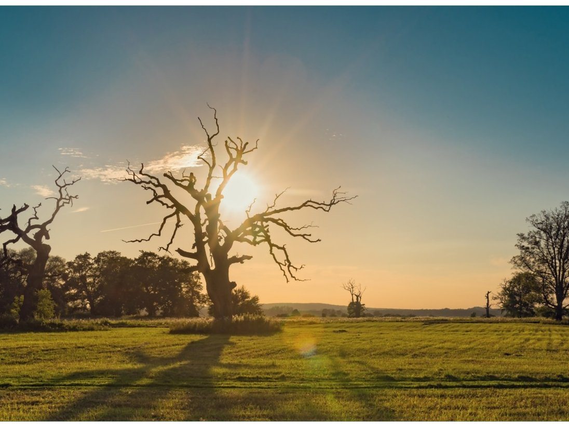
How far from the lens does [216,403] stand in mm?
11463

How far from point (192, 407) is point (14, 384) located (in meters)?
5.23

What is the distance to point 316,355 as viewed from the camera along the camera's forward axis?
20.1 meters

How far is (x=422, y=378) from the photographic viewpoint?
1486 cm

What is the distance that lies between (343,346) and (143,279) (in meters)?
56.3

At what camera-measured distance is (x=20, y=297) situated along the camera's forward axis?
47.6 metres

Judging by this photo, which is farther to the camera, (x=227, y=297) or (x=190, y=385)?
(x=227, y=297)

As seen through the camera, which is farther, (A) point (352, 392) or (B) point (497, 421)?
(A) point (352, 392)

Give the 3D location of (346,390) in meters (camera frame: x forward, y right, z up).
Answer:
(12.97, 1.44, -4.13)

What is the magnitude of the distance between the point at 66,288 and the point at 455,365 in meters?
71.6

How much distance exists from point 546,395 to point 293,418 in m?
6.29

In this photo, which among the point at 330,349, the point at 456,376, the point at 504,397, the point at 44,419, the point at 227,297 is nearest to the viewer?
the point at 44,419

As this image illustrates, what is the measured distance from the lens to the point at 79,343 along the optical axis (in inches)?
938

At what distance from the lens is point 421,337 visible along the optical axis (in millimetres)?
29244

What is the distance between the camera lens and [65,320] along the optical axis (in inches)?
1472

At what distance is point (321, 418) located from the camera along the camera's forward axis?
414 inches

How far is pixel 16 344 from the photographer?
74.7 ft

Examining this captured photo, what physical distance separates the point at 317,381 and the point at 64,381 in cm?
635

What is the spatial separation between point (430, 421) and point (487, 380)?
510cm

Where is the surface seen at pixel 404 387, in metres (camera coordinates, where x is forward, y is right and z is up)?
(13.58, 2.91, -4.23)

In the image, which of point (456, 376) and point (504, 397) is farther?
point (456, 376)

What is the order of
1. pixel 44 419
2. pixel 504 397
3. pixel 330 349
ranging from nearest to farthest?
pixel 44 419
pixel 504 397
pixel 330 349

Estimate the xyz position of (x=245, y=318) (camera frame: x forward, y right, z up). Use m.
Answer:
(33.44, -2.34, -6.31)
